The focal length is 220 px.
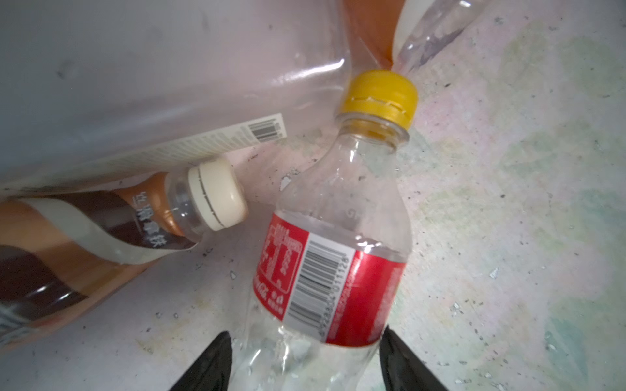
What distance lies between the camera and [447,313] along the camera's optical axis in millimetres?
141

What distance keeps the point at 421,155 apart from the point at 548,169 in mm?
79

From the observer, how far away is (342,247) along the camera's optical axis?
0.243 feet

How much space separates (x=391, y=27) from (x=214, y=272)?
141 millimetres

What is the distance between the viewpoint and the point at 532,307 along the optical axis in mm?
142

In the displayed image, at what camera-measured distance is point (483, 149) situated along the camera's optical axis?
131 mm

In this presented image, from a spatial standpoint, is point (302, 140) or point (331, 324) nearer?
point (331, 324)

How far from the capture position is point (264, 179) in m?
0.130

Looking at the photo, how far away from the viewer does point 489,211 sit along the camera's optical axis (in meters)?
0.135

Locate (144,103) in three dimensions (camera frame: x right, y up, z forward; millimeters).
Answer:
(-52, 34, 72)

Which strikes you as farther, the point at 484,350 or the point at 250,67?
the point at 484,350

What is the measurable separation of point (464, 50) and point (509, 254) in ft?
0.387

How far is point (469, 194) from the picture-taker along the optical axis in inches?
5.27

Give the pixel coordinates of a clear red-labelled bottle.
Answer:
(332,270)

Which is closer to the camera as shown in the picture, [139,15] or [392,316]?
[139,15]

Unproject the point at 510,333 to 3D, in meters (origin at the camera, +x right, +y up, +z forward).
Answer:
(0.136, -0.073, 0.144)

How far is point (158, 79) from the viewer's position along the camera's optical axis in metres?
0.071

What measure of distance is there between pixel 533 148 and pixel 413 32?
11.7 cm
